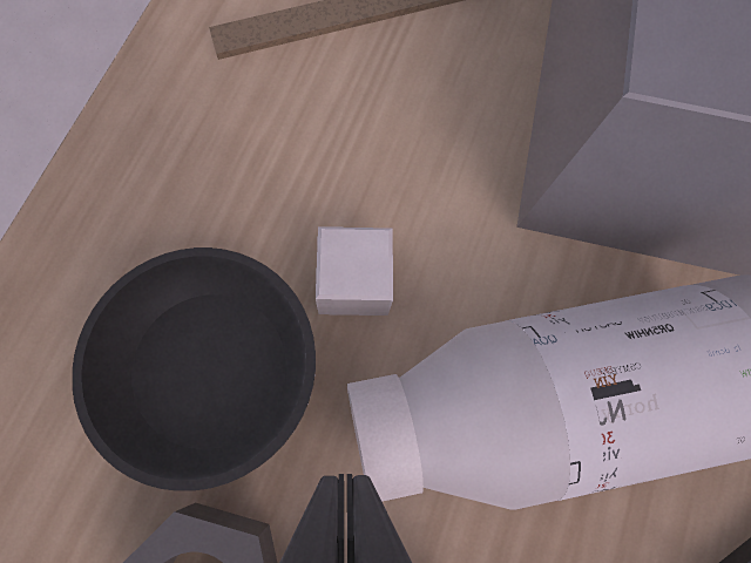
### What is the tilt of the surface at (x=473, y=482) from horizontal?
about 53°

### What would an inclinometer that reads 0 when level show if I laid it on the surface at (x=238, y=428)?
about 0°

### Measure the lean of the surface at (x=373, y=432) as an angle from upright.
about 84°

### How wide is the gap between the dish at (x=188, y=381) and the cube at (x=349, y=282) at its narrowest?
about 0.4 cm

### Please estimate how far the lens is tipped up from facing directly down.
about 16°

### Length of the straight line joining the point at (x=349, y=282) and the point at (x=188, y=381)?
about 5.8 cm

